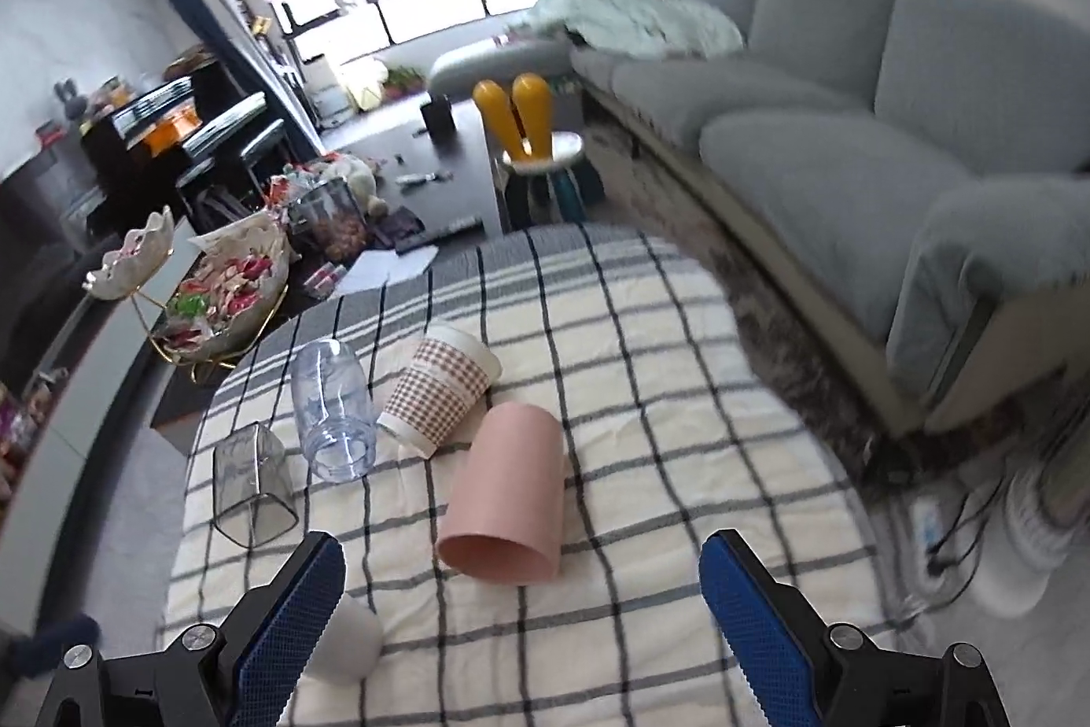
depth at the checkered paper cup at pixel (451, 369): 14.4 inches
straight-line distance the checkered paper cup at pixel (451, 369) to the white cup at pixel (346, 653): 8.6 inches
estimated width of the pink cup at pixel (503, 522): 2.7 inches
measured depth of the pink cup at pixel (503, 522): 10.2 inches
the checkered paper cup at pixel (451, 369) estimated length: 3.8 inches
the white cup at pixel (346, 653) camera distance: 10.5 inches
